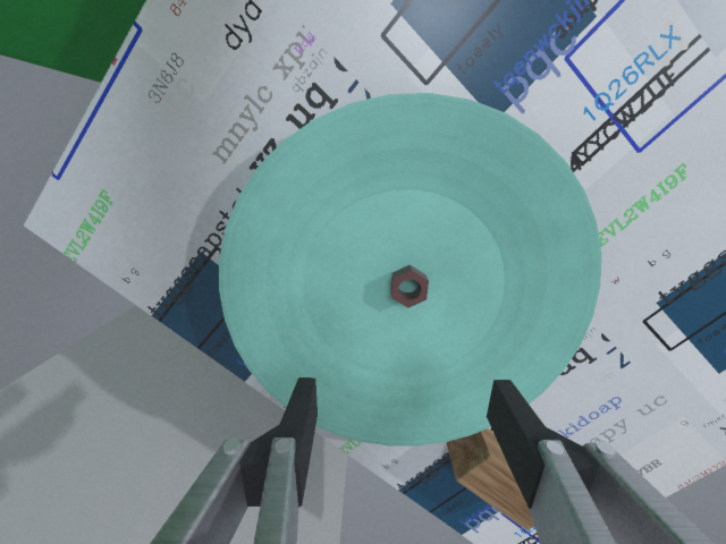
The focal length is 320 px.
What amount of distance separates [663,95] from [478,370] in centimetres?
22.2

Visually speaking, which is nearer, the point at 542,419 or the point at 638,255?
the point at 638,255

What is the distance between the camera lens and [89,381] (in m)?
0.528

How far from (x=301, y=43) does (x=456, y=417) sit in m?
0.295

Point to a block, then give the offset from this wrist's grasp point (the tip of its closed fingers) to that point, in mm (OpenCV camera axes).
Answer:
[489,475], offset (86, 114, 131)

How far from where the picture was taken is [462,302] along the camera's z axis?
0.249 meters

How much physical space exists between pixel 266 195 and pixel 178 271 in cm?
10.4

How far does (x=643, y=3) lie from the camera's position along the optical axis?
0.188 m

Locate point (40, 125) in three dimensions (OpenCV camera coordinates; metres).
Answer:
(-1.101, -0.501, 1.101)

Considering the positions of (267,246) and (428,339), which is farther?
(428,339)

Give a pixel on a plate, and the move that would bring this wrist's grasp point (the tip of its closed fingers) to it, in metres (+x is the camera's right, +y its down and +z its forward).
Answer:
(430, 217), offset (0.031, -0.090, 0.097)

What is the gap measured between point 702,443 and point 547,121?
0.327m

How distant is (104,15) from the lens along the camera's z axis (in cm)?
47.5

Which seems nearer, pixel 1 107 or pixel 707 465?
pixel 707 465

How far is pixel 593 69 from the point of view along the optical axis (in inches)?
7.84

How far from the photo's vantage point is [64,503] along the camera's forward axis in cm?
40.8

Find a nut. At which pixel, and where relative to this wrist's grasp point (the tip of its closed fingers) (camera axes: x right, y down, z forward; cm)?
(413, 295), offset (2.1, -3.4, 11.0)

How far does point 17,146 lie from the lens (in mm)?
1127

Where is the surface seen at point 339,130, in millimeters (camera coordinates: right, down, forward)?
(-14, -86, 196)

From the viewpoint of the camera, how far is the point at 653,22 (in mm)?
190
